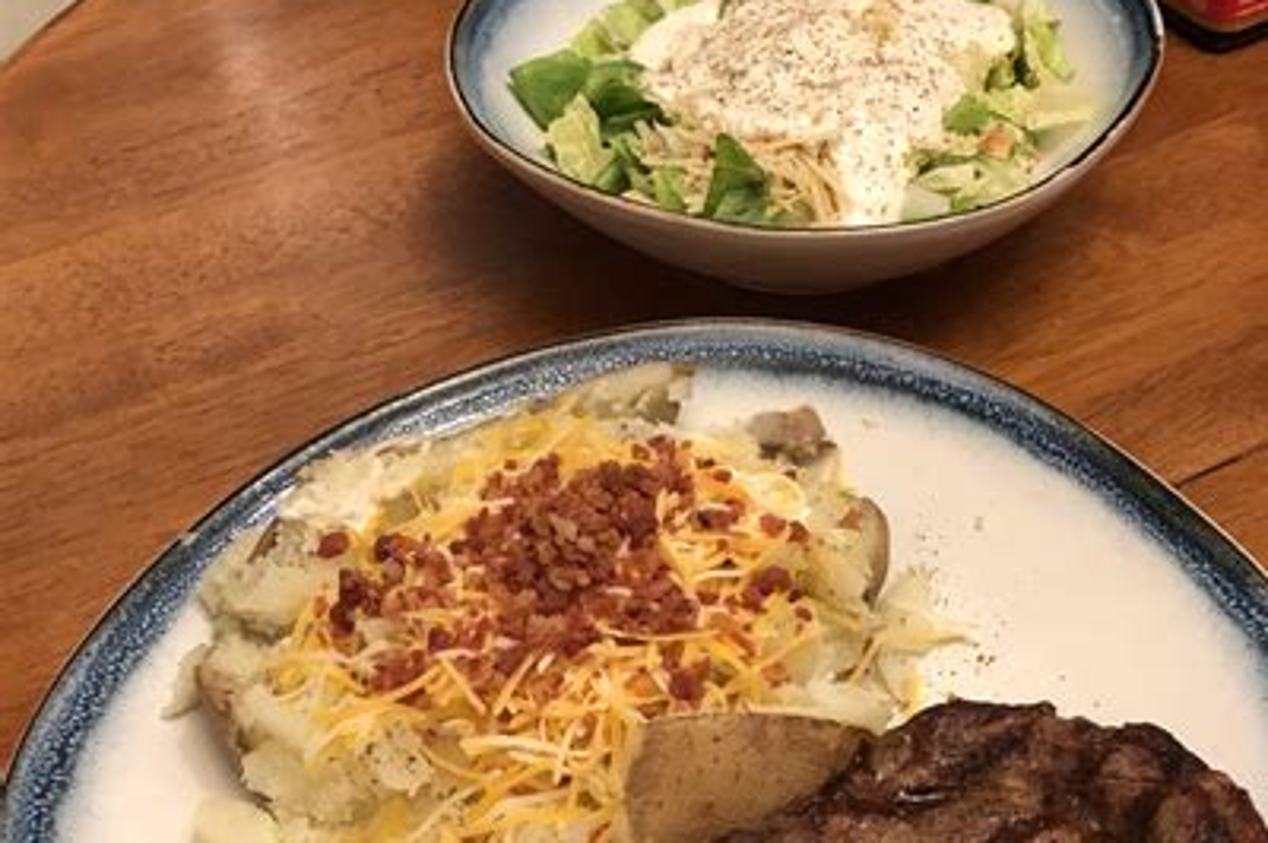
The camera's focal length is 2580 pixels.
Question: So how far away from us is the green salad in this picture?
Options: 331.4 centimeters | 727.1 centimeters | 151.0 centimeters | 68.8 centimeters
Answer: 68.8 centimeters

